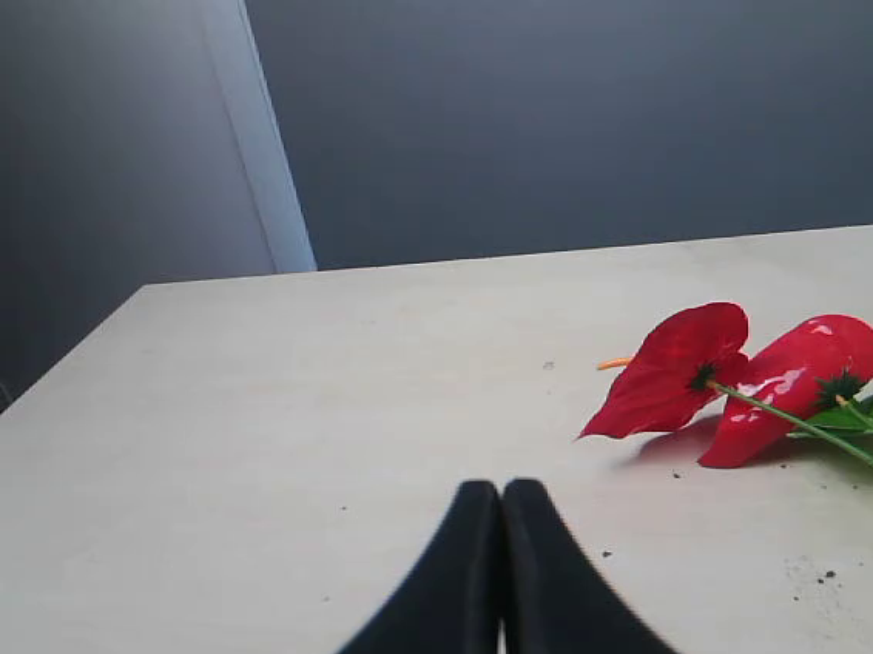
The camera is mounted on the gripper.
sideways alignment to the blooms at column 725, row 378: Right 12.9 cm
the blooms forward separation from the fingertips along the tool axis: 28.8 cm
